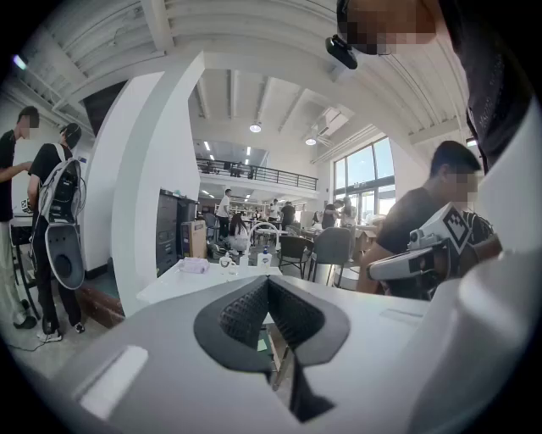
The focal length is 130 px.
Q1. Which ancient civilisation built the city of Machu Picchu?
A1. The Inca civilisation

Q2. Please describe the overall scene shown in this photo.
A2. The photo shows a spacious white hall with a high ceiling, a railed upper level and tall windows on the right. Several people are standing or sitting around the room, and one person on the left wears a large device on the back. Dark gripper fingers and a pale surface occupy the foreground.

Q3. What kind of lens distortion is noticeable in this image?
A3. Fisheye distortion with dark corners

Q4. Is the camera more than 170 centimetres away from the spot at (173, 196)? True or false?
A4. False

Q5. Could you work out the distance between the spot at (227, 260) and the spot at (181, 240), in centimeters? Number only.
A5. 124

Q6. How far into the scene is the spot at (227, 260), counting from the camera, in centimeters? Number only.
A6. 73

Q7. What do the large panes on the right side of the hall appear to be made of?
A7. Glass

